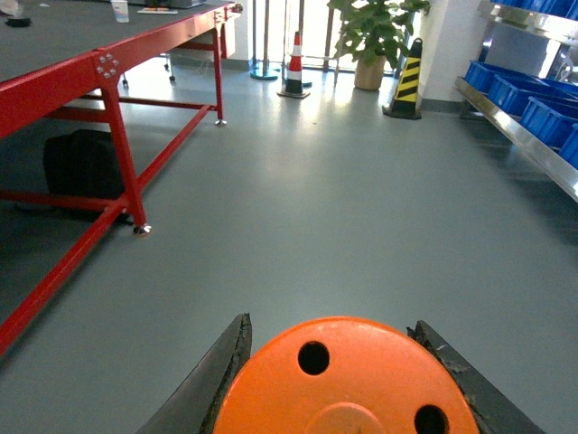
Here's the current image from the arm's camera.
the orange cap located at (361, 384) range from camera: 6.4 centimeters
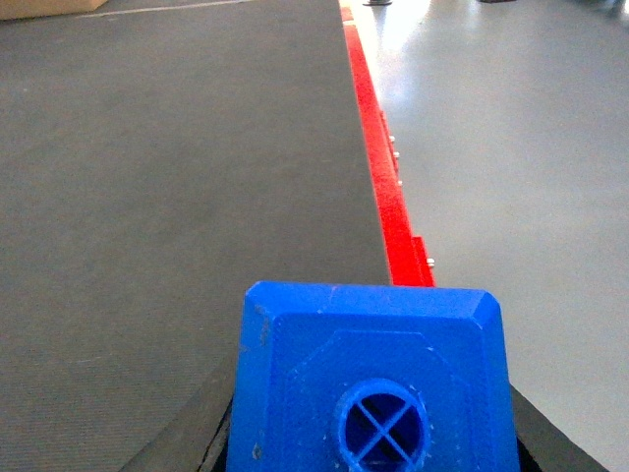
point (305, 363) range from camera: 6.4 centimeters
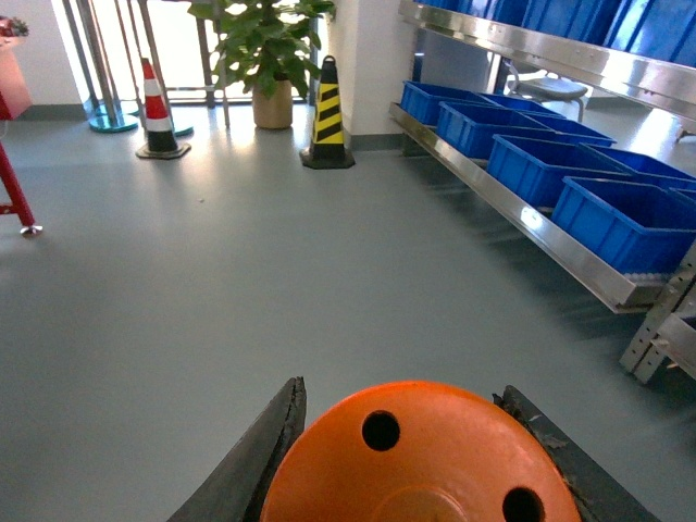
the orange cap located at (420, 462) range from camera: 6.5 centimeters
